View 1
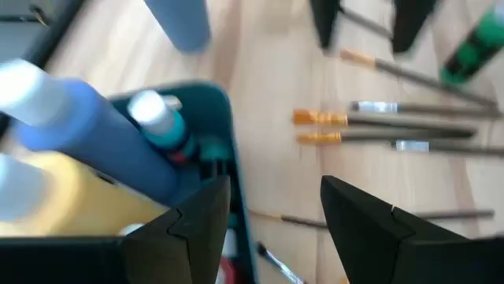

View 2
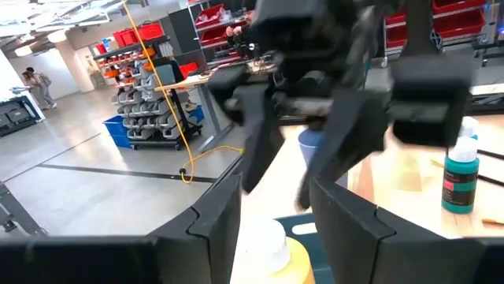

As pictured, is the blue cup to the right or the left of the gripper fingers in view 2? right
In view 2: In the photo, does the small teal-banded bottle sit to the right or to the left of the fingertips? right
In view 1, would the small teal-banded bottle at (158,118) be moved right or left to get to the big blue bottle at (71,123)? left
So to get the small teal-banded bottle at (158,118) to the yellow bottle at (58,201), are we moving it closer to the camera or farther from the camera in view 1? closer
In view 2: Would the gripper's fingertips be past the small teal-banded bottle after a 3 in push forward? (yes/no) No
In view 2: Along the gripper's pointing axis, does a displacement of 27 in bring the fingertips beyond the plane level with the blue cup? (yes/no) Yes
